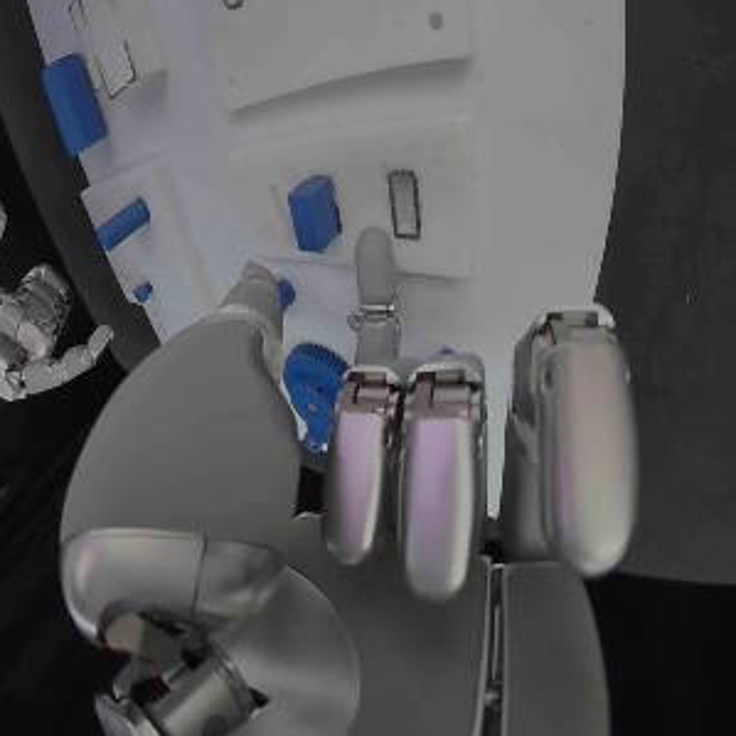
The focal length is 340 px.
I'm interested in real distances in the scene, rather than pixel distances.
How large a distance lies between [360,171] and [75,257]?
49.3cm

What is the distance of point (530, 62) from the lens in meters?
0.079

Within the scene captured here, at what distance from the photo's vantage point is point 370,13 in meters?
0.080

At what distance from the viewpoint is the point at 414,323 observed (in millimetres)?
159

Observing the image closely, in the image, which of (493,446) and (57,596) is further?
(57,596)

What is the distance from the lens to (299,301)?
7.42 inches

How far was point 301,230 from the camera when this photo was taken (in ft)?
0.404

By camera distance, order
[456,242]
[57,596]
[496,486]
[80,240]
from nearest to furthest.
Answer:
[456,242] < [496,486] < [80,240] < [57,596]

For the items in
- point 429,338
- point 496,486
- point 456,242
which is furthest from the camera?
point 496,486

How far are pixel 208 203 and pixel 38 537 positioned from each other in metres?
1.099

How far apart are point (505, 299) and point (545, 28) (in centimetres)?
8.2

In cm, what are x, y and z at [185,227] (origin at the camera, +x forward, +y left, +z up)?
(18.9, 12.0, 7.4)

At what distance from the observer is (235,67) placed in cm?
10.7

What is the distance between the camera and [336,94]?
10.9cm

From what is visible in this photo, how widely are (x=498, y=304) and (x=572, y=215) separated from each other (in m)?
0.043

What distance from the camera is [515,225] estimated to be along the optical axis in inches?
4.41

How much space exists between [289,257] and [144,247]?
14.6 cm

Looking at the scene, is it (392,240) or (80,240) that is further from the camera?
(80,240)

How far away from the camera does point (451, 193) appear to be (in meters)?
0.109

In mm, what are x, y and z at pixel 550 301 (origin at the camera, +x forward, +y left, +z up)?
(121, -73, 19)

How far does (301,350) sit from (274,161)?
0.097 m

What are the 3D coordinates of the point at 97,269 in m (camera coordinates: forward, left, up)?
(0.331, 0.354, 0.099)

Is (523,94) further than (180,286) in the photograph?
No
